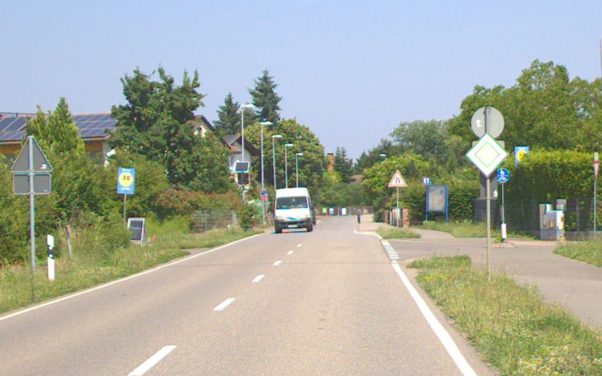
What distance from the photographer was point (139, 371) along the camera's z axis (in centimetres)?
2028

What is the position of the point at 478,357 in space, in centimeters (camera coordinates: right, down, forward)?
(177, 169, 2203)

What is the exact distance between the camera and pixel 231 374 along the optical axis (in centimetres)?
1997

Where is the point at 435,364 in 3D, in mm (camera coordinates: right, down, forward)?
(1293, 1687, 21186)

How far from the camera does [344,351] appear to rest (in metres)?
23.2

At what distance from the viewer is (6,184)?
186 ft

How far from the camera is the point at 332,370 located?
20243 millimetres

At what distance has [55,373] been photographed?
67.7ft

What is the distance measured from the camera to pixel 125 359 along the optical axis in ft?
72.9

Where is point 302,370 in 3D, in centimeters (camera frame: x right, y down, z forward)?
(2, 166, 2025)

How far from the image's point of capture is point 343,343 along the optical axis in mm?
24340

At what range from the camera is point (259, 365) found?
21.2 meters
